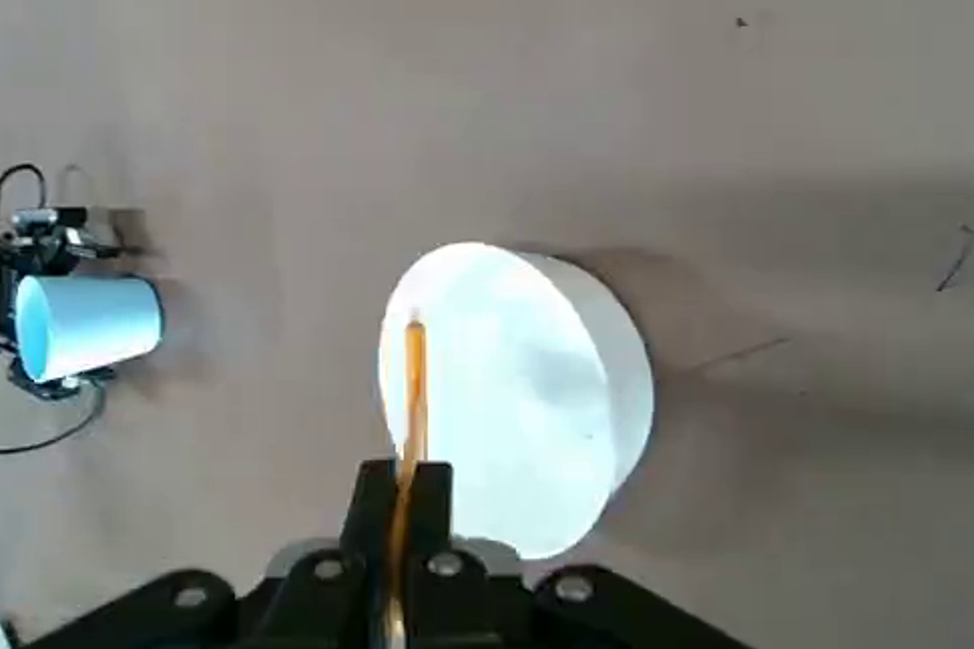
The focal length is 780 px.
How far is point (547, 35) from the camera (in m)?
0.308
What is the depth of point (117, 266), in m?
0.634
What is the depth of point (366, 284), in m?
0.405
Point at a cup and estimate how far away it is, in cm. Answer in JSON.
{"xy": [79, 324], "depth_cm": 53.3}
